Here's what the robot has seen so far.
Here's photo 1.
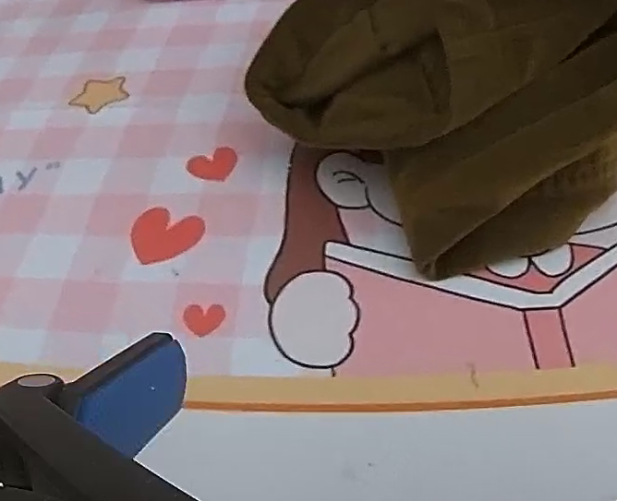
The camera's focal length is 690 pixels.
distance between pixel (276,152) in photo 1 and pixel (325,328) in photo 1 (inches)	4.1
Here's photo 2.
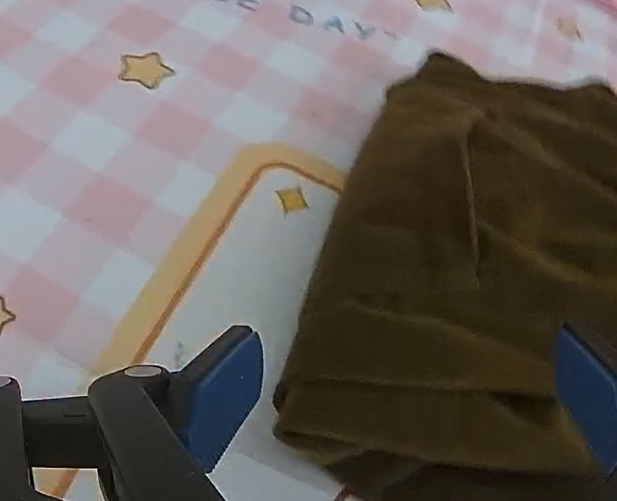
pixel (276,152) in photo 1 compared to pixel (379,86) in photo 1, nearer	pixel (379,86) in photo 1
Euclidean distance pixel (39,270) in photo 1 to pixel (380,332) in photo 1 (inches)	5.9
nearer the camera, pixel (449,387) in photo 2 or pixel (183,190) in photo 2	pixel (449,387) in photo 2
